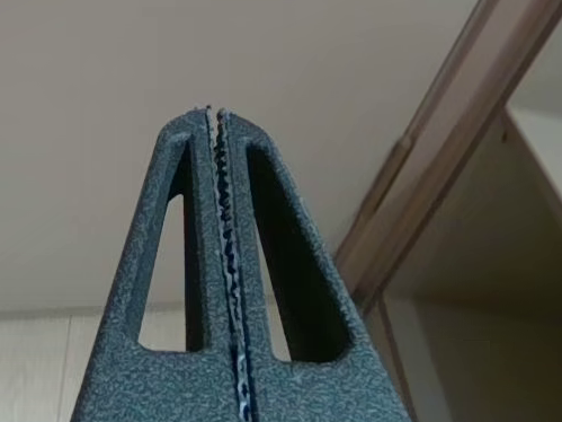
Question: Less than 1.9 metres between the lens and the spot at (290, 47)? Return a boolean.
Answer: True

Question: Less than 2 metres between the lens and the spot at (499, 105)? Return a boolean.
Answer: True

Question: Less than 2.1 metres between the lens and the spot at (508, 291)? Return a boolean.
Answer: True

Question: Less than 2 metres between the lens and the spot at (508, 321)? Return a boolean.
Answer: True

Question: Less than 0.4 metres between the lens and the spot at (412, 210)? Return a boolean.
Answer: False

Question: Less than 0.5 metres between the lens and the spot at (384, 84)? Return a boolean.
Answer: False

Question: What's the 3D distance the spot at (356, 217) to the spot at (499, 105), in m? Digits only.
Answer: 0.241

